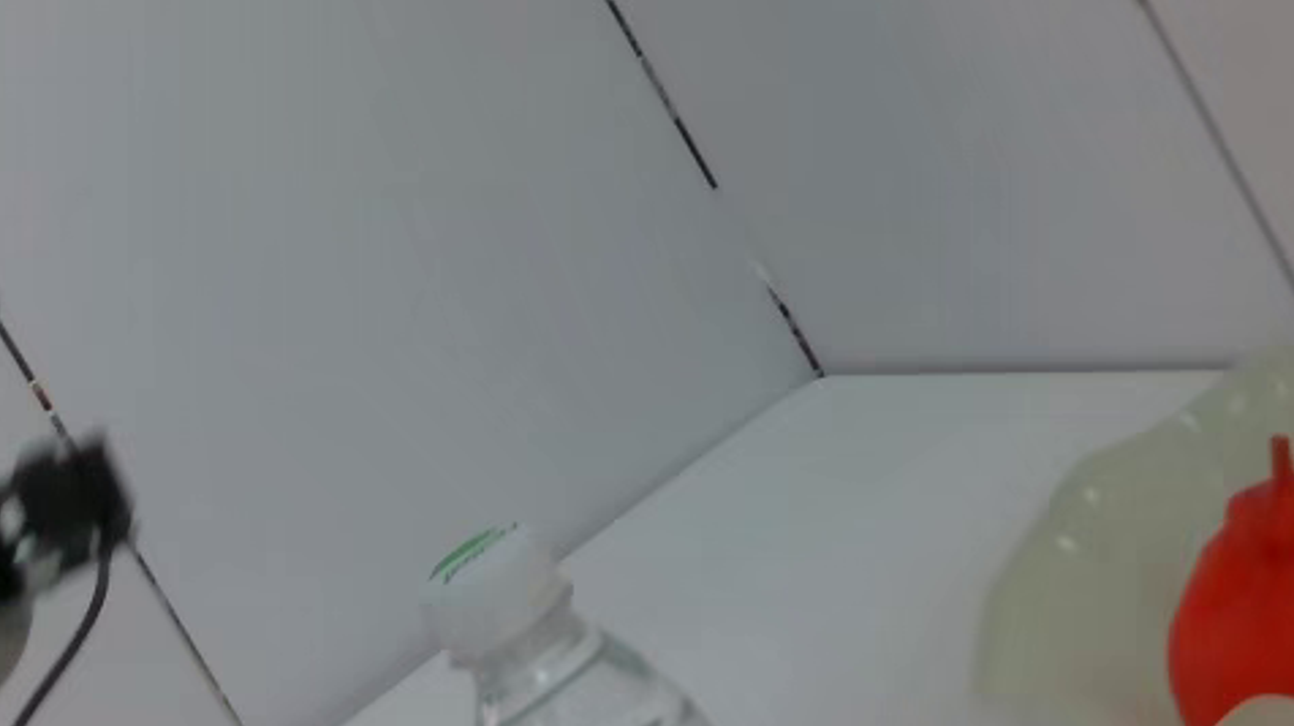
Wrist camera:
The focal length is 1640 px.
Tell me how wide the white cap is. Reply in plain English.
I'd put it at 3.2 cm.

